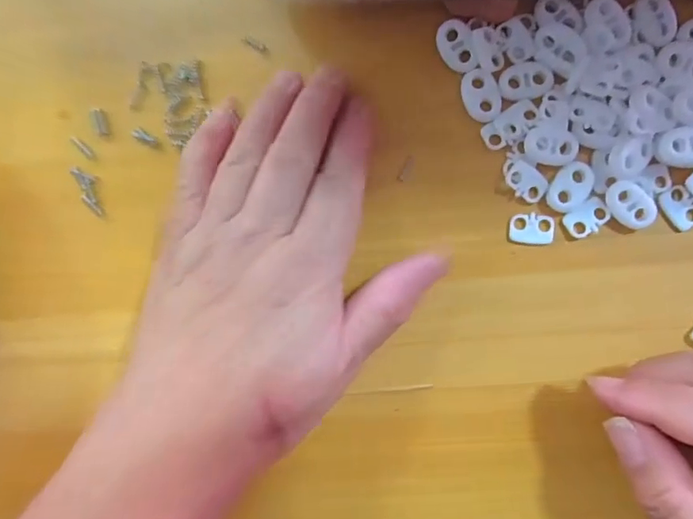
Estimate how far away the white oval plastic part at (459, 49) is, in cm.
21.0
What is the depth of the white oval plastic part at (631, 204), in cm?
20.8
